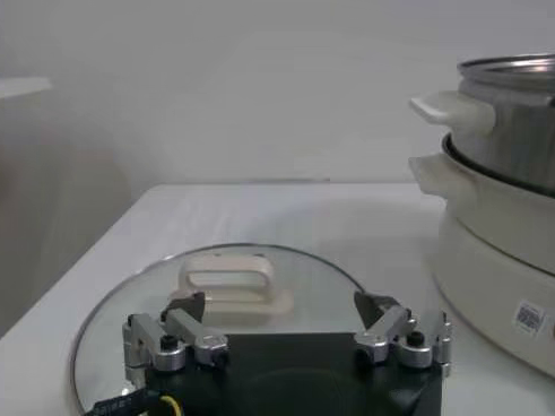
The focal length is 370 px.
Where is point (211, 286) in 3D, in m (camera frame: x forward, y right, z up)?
(0.340, -0.061, -0.072)

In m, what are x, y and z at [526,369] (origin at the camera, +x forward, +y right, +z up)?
(0.302, 0.199, -0.129)

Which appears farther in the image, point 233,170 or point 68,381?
point 233,170

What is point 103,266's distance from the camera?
45.5 centimetres

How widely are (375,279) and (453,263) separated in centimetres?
9.1

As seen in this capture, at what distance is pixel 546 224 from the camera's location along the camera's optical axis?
0.258 metres

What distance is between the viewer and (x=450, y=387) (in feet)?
0.943

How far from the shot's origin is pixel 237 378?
14.0 centimetres

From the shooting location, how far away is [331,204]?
60.4 cm

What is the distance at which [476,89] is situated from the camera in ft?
0.978

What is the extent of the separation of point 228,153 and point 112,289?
35.3cm

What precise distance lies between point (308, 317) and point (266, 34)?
45.7cm

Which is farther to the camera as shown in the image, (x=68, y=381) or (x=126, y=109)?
(x=126, y=109)

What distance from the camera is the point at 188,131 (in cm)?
67.4

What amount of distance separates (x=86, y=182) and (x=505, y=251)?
714 mm

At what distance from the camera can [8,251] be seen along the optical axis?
31.79 inches

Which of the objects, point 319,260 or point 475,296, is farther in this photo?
point 319,260
